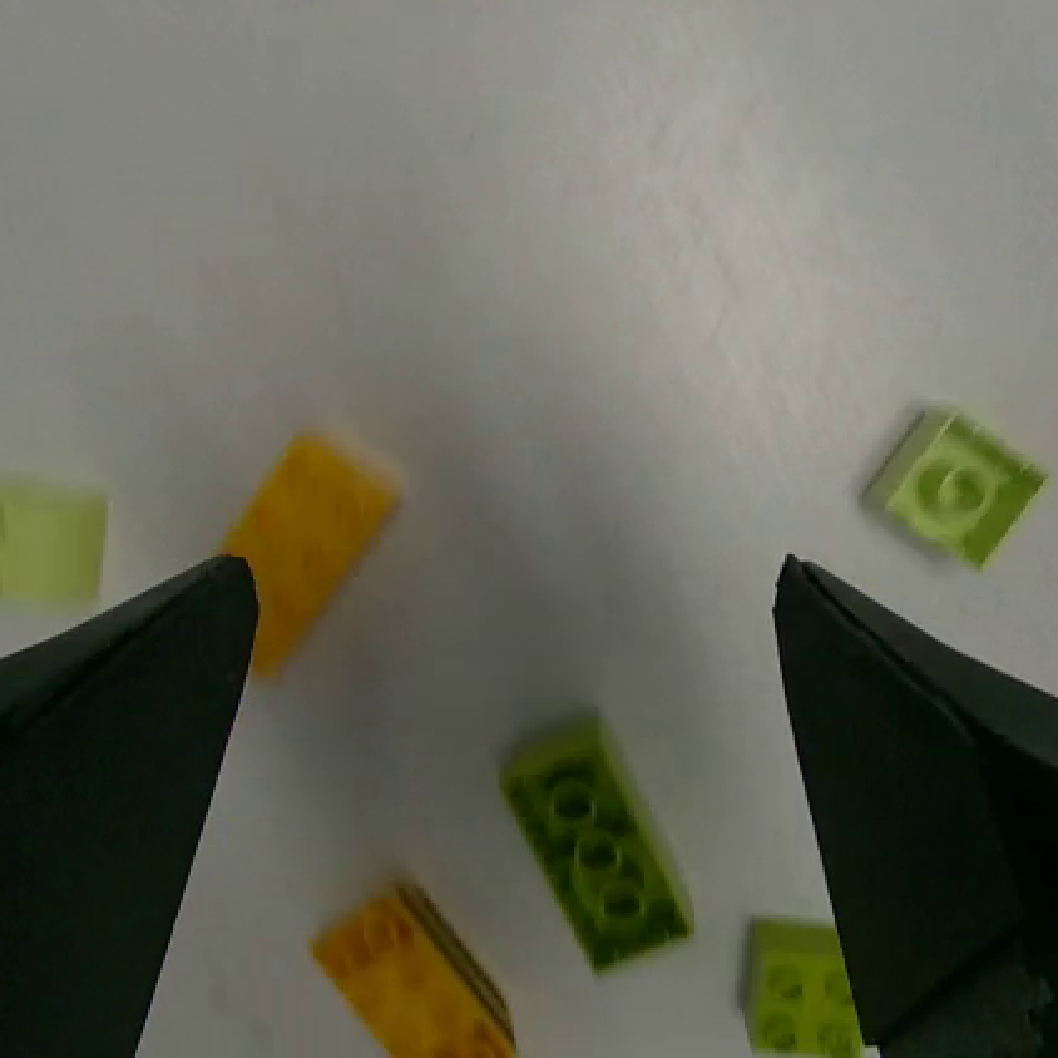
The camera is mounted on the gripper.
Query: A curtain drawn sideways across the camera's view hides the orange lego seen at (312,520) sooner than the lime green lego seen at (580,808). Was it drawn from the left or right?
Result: left
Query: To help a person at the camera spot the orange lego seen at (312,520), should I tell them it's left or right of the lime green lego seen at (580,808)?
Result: left
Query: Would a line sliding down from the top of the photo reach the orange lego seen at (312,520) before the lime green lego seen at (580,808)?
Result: yes
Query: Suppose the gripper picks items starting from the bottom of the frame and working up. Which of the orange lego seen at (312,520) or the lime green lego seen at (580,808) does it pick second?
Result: the orange lego
